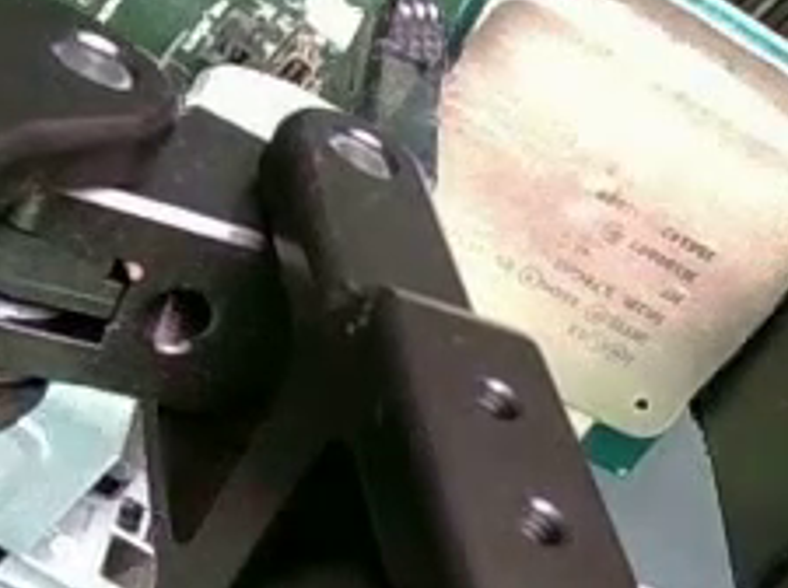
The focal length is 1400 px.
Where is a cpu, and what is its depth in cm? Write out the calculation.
Position in the image: (646, 169)
Edge pixels: (461, 38), (769, 302)
Size in the image = √((769 - 461)² + (302 - 38)²) = 406 px
Real size ≈ 4.4 cm
Distance from the camera = focal length × real size / size in the image = 1400 × 4.4 / 406 = 15.2 cm
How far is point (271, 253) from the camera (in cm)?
11.2
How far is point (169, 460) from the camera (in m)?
0.114
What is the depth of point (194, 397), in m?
0.115
